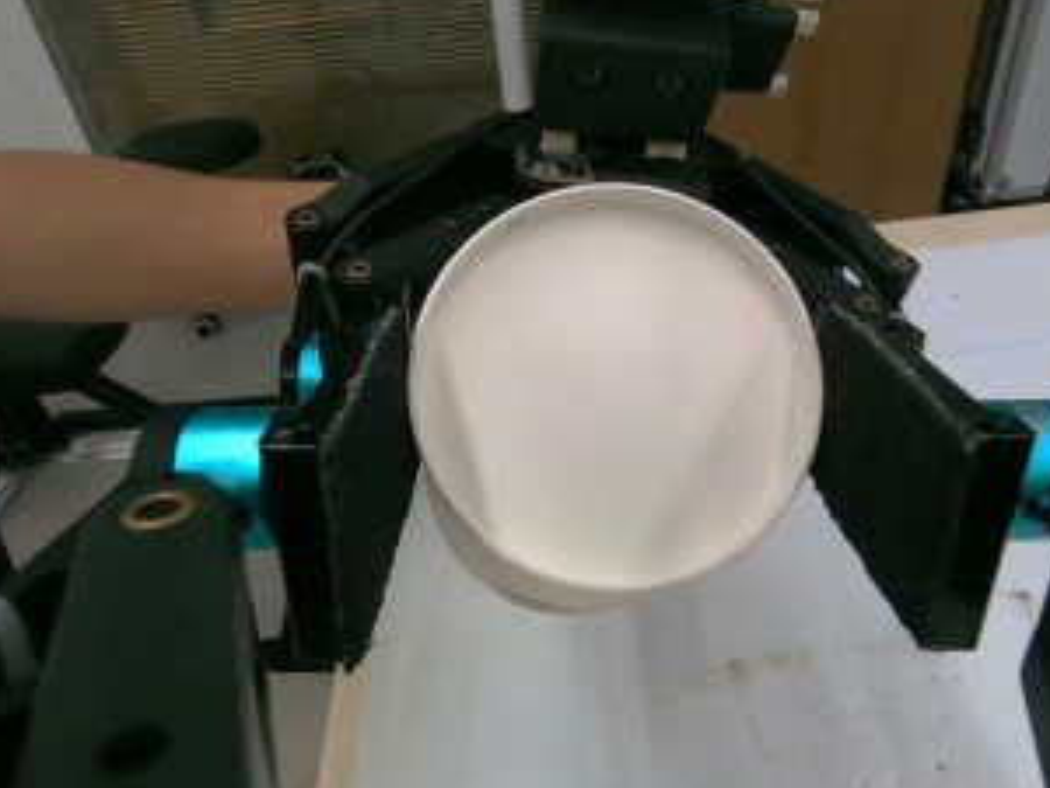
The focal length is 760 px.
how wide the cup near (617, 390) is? 2.1 in
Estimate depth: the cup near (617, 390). 4.0 in
